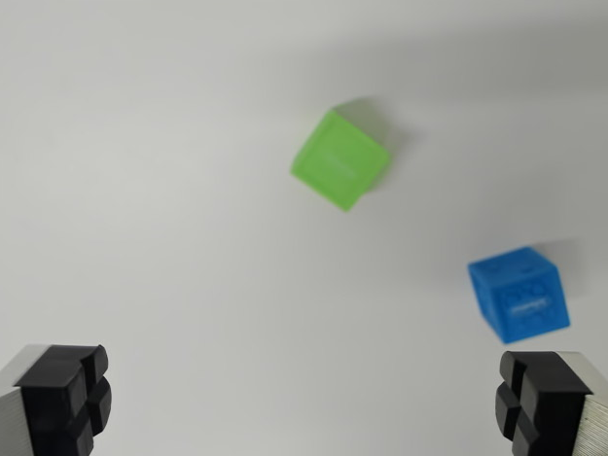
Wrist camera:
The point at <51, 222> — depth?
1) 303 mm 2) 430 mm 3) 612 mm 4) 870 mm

2

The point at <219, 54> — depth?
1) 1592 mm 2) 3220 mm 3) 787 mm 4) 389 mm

4

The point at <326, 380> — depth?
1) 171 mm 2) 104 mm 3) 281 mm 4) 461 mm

4

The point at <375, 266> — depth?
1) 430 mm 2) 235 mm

1

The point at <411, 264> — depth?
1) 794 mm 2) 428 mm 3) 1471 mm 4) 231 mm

2

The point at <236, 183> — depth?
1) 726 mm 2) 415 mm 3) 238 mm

2

